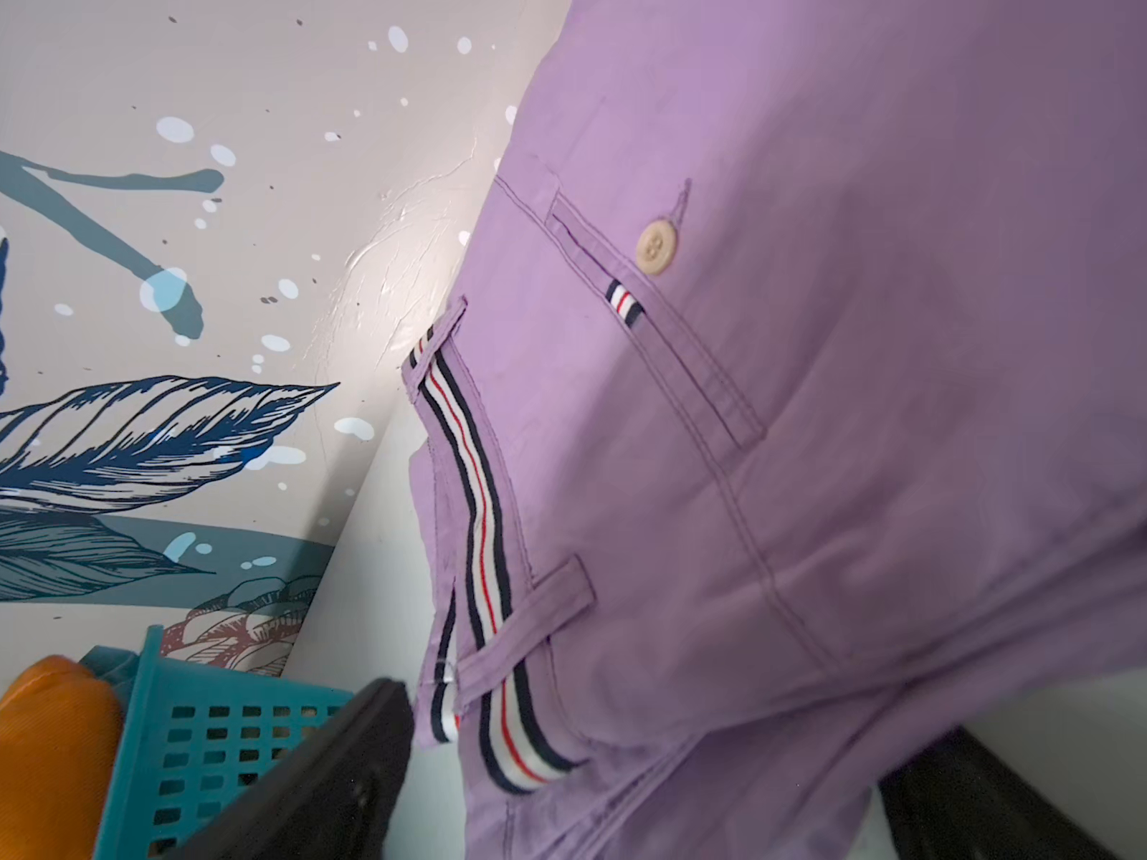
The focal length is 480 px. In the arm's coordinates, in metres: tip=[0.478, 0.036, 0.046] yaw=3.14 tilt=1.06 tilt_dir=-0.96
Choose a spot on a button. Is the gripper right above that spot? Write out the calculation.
Button: pixel (658, 237)
Going straight down, the gripper lands at: (676, 694)
Error right in the image ≈ -0.004 m
Error up in the image ≈ 0.112 m
Image right, in the arm's axes = (cos(yaw), sin(yaw)) = (cos(3.14), sin(3.14)) = (-1.000, 0.002)
Image up, in the arm's axes = (-sin(yaw), cos(yaw)) = (-0.002, -1.000)
Move = error right * image right + error up * image up = -0.004 * (-1.000, 0.002) + 0.112 * (-0.002, -1.000) = (0.004, -0.112) m
New position = tip + move = (0.478, 0.036) + (0.004, -0.112) = (0.482, -0.076) m
Length of the move = sqrt(0.004^2 + (-0.112)^2) = 0.112 m
Lined up (within 0.02 m)? 0.112 >= 0.02, so no
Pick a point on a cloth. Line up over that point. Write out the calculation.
Cloth: pixel (701, 470)
Going straight down, the gripper lands at: (676, 694)
Error right in the image ≈ 0.009 m
Error up in the image ≈ 0.044 m
Image right, in the arm's axes = (cos(yaw), sin(yaw)) = (cos(3.14), sin(3.14)) = (-1.000, 0.002)
Image up, in the arm's axes = (-sin(yaw), cos(yaw)) = (-0.002, -1.000)
Move = error right * image right + error up * image up = 0.009 * (-1.000, 0.002) + 0.044 * (-0.002, -1.000) = (-0.009, -0.044) m
New position = tip + move = (0.478, 0.036) + (-0.009, -0.044) = (0.469, -0.008) m
Length of the move = sqrt((-0.009)^2 + (-0.044)^2) = 0.045 m
Lined up already (within 0.02 m)? 0.045 >= 0.02, so no
